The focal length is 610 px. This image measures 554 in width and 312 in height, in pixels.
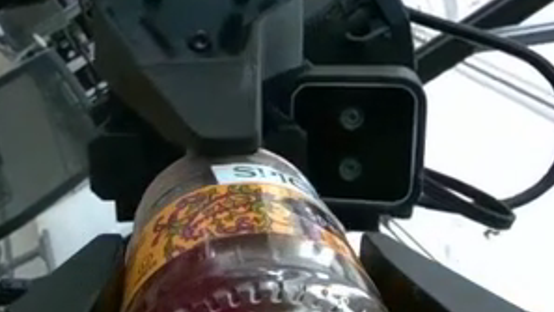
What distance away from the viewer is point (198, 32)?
161mm

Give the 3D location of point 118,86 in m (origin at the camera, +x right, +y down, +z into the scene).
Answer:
(-0.038, -0.016, 0.140)

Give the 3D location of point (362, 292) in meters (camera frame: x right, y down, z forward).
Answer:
(0.011, 0.018, 0.081)

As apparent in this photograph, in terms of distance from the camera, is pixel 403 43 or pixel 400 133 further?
pixel 403 43

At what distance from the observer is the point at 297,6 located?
17.2 centimetres

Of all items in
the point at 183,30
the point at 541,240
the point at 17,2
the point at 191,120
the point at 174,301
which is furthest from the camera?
the point at 541,240

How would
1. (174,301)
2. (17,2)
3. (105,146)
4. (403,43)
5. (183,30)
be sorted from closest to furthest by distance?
1. (174,301)
2. (183,30)
3. (105,146)
4. (403,43)
5. (17,2)

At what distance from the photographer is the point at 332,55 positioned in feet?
0.87

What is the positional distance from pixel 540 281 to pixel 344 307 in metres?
3.75

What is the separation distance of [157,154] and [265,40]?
5.2cm

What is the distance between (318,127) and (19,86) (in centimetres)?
205.0

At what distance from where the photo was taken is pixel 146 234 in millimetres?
99

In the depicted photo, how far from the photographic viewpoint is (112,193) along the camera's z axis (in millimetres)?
201

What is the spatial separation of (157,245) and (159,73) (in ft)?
0.15

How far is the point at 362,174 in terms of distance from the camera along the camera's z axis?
220 millimetres

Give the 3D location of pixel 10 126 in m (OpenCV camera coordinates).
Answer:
(-0.937, -0.105, 2.014)

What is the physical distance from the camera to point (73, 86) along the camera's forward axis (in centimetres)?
207.0

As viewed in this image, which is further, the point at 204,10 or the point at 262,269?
the point at 204,10

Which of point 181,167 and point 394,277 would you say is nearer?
point 394,277

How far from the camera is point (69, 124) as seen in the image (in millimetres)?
2058

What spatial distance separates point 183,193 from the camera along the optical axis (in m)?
0.10

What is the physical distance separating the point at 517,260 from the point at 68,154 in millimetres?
2637

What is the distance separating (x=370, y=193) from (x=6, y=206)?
2.02m
